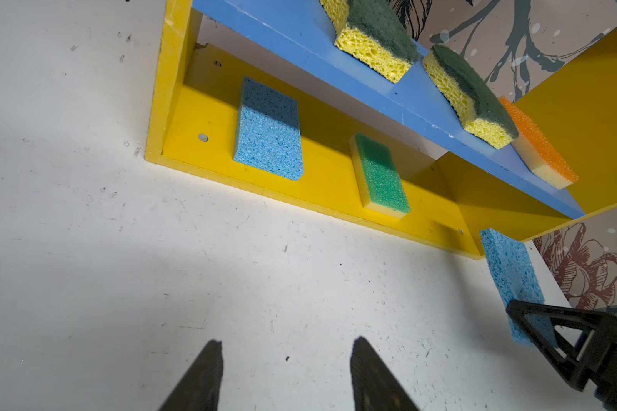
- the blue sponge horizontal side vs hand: left
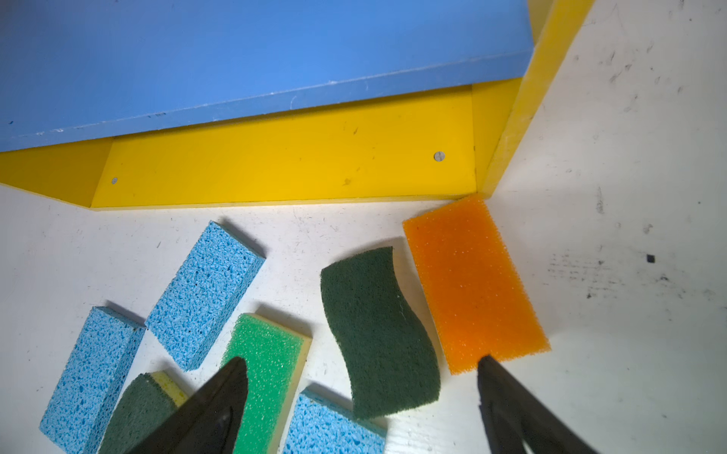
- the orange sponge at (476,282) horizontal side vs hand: right
